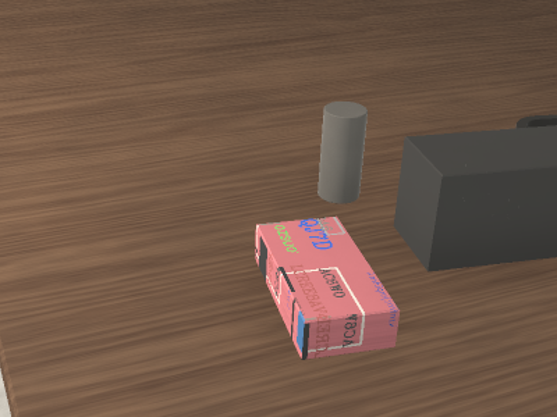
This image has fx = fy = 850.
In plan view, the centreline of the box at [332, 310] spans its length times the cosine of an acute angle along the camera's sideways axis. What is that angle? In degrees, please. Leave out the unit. 75
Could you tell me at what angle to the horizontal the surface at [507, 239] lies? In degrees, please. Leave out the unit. 90
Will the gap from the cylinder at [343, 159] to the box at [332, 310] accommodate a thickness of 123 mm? Nope.
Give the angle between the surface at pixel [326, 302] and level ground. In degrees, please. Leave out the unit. 0
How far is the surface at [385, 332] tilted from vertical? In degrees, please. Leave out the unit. 0
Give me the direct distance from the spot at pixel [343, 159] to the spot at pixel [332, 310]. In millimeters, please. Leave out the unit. 162
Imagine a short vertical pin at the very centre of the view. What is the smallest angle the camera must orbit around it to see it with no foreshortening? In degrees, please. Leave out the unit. 29
